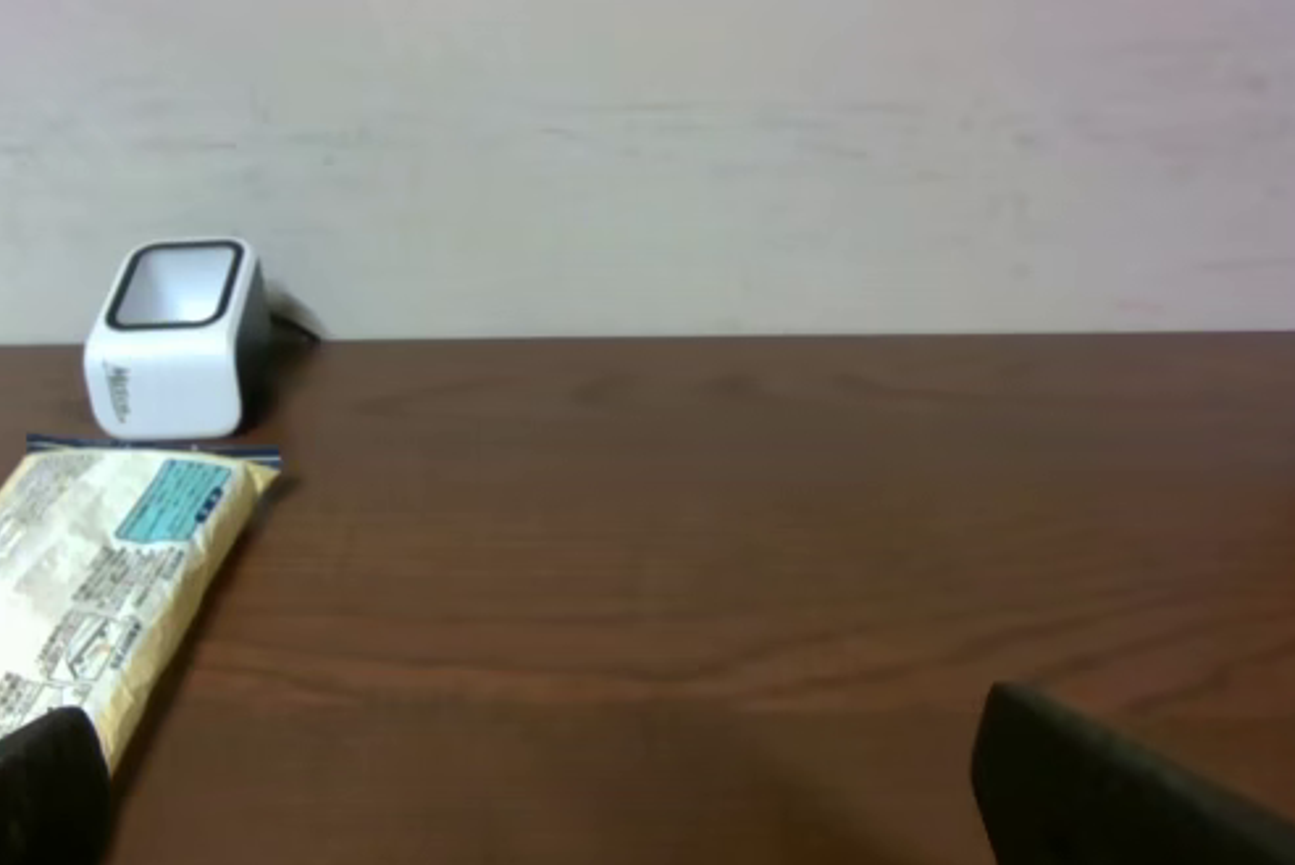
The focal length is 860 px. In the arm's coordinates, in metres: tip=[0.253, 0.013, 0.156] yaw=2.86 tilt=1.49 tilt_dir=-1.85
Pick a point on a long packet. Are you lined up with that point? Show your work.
Long packet: pixel (48, 629)
Spot straight below the gripper: below the image
Error right in the image ≈ -0.186 m
Error up in the image ≈ 0.182 m
Image right, in the arm's axes = (cos(yaw), sin(yaw)) = (cos(2.86), sin(2.86)) = (-0.961, 0.278)
Image up, in the arm's axes = (-sin(yaw), cos(yaw)) = (-0.278, -0.961)
Move = error right × image right + error up × image up = -0.186 × (-0.961, 0.278) + 0.182 × (-0.278, -0.961) = (0.128, -0.227) m
Goal = tip + move = (0.253, 0.013) + (0.128, -0.227) = (0.381, -0.214) m
Distance to move = √(0.128² + (-0.227)²) = 0.261 m
Lined up (within 0.02 m)? 0.261 ≥ 0.02, so no
